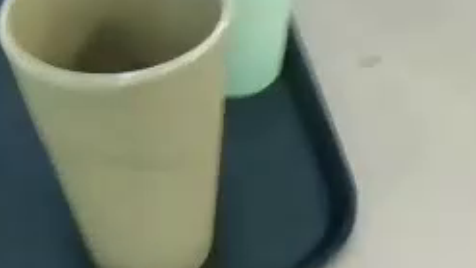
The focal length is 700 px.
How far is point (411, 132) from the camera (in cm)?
41.9
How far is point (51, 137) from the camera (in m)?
0.27
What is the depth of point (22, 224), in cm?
37.9
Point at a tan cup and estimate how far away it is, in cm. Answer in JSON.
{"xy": [112, 27], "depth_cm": 29.8}
